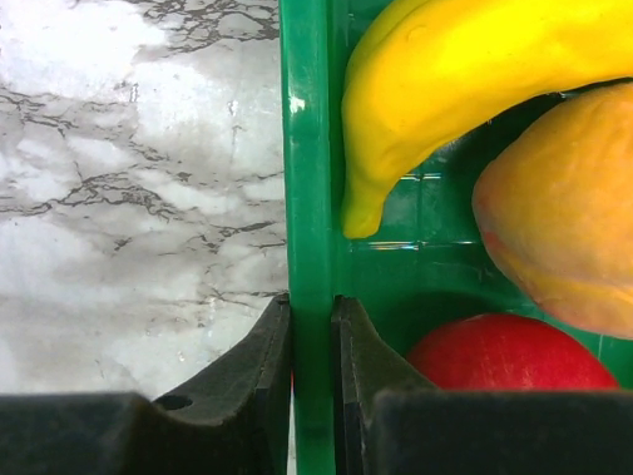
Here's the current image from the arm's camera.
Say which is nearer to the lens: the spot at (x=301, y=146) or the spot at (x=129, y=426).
the spot at (x=129, y=426)
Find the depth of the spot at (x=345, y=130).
5.4 in
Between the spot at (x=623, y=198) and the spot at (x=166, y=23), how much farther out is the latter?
2.5 in
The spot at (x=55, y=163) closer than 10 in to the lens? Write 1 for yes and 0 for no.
1
